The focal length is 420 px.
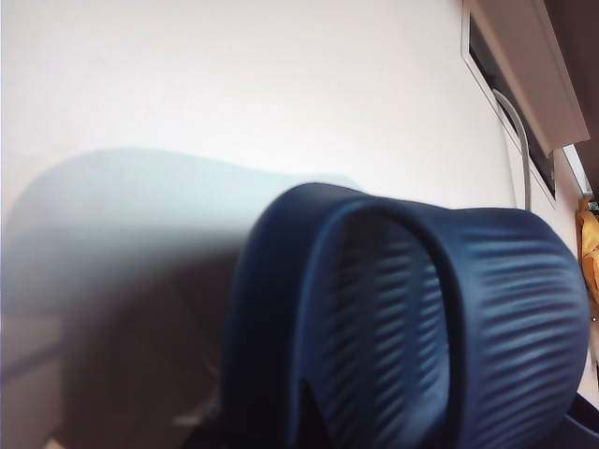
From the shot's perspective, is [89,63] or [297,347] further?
[89,63]

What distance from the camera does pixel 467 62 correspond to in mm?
401

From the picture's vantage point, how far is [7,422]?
102 millimetres

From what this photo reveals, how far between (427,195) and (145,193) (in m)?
0.217

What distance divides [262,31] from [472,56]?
301mm

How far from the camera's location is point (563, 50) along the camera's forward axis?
538 mm

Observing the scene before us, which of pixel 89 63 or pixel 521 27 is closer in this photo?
pixel 89 63

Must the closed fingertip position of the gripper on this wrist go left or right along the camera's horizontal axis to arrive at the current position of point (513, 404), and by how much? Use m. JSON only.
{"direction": "right", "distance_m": 0.059}

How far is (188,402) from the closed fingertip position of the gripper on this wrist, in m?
0.058

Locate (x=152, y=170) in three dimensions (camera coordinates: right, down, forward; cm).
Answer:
(-5.1, -1.8, 13.9)

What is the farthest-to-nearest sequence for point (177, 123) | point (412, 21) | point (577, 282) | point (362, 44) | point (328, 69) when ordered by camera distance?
1. point (412, 21)
2. point (362, 44)
3. point (328, 69)
4. point (177, 123)
5. point (577, 282)

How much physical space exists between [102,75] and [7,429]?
0.326ft

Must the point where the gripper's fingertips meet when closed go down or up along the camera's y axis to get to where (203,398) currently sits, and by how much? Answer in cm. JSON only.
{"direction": "down", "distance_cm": 2.1}

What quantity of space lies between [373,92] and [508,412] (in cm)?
20.1

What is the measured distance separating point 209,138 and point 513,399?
126mm

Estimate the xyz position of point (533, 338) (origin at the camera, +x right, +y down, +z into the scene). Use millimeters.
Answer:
(56, 28, 105)

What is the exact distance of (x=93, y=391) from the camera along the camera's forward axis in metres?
0.118

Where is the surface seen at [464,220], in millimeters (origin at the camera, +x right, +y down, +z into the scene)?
(40, -1, 109)

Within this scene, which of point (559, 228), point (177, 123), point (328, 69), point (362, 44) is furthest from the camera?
point (559, 228)

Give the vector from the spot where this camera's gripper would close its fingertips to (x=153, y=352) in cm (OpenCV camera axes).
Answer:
(-3.9, 0.2, 3.8)

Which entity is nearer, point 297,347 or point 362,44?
point 297,347

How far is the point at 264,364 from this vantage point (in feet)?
0.279

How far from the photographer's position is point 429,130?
31.8cm

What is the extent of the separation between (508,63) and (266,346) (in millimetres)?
554

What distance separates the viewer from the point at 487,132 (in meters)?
0.431

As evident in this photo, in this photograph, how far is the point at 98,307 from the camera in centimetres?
12.2

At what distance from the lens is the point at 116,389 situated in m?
0.123
